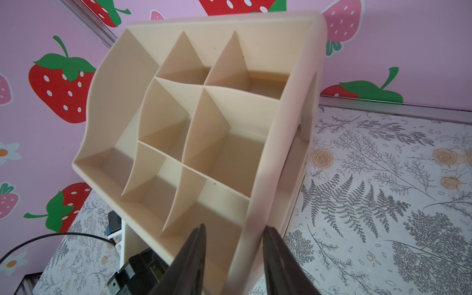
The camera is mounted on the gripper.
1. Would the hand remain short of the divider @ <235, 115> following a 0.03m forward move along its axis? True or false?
True.
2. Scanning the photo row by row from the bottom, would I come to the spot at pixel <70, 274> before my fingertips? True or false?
True.
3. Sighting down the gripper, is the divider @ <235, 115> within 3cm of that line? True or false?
False.
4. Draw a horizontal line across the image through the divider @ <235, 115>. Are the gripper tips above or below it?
Below.
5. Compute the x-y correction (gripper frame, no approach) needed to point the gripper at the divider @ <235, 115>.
Right by 0.001m, then up by 0.048m.
